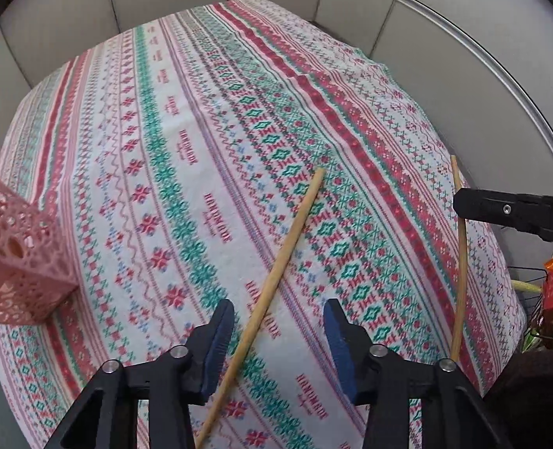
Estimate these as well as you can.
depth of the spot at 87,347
12.0 cm.
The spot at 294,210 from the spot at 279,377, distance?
11.8 cm.
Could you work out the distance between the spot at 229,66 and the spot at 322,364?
31.7 cm.
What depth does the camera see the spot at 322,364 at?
14.0 cm.
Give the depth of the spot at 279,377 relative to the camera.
13.4 cm.
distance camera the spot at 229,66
24.2 cm.
